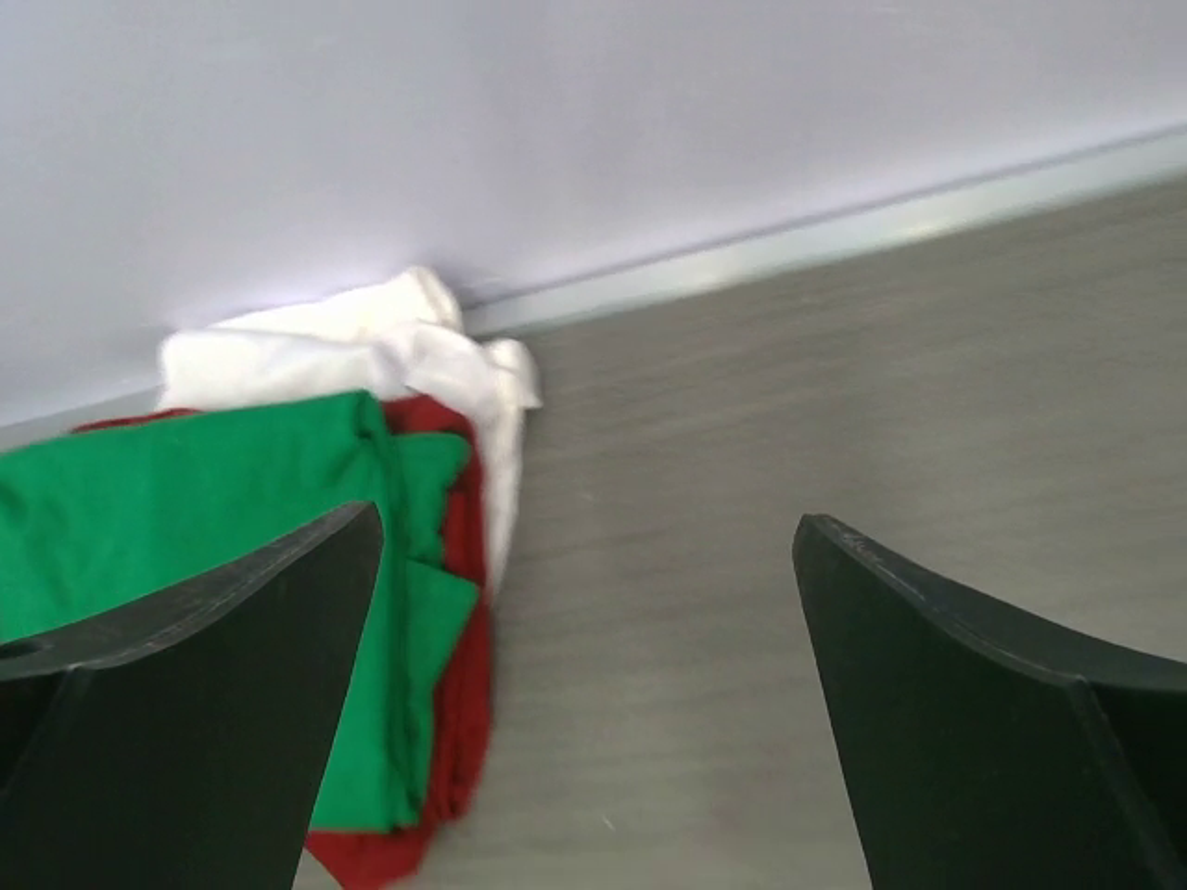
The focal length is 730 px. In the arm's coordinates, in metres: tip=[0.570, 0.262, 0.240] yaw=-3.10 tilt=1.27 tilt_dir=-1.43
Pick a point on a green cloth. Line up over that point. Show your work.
Green cloth: pixel (114, 514)
Where the gripper would land: (728, 646)
Error right in the picture ≈ -0.284 m
Error up in the picture ≈ 0.061 m
Picture right, in the arm's axes = (cos(yaw), sin(yaw)) = (cos(-3.10), sin(-3.10)) = (-0.999, -0.042)
Picture up, in the arm's axes = (-sin(yaw), cos(yaw)) = (0.042, -0.999)
Move = error right × picture right + error up × picture up = -0.284 × (-0.999, -0.042) + 0.061 × (0.042, -0.999) = (0.286, -0.049) m
New position = tip + move = (0.570, 0.262) + (0.286, -0.049) = (0.856, 0.213) m
Length of the move = √(0.286² + (-0.049)²) = 0.290 m
Lined up to begin with (within 0.02 m)? 0.290 ≥ 0.02, so no
